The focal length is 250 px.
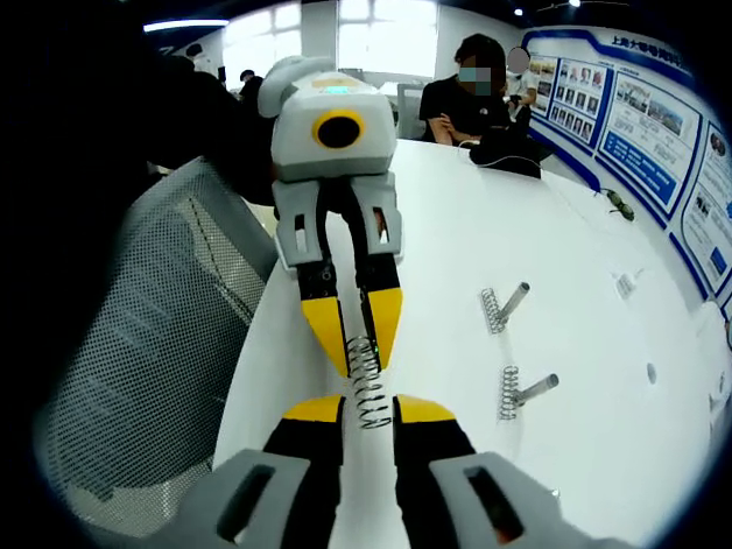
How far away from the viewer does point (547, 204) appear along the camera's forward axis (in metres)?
0.436

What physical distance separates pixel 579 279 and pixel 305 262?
15.96 inches

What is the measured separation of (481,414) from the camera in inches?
6.83

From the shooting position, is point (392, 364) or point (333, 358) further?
point (392, 364)

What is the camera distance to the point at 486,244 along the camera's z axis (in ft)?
1.068

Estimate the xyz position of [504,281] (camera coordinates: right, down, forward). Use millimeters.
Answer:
(176, 8, 278)

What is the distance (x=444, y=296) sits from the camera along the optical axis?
26.2cm

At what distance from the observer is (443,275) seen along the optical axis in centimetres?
28.2

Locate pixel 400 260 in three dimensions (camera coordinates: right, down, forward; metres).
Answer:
(0.022, -0.009, 0.153)

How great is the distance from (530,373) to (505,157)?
553 mm

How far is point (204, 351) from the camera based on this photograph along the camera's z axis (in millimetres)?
200

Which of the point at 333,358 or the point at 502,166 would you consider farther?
the point at 502,166

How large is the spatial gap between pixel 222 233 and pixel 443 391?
0.280 m

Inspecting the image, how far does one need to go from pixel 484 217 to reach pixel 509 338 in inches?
8.93

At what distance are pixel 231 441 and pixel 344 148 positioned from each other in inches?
9.41

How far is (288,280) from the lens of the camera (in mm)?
275

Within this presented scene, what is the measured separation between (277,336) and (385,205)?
6.36 inches

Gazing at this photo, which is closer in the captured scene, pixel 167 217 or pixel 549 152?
pixel 167 217

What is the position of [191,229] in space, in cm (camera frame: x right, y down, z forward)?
(-18.0, -4.8, 20.5)

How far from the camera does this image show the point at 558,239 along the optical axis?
1.141 ft

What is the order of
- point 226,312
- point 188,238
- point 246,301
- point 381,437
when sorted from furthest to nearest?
1. point 246,301
2. point 226,312
3. point 188,238
4. point 381,437

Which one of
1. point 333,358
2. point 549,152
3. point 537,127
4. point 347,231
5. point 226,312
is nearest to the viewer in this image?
point 333,358

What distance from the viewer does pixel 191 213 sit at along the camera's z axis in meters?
0.204
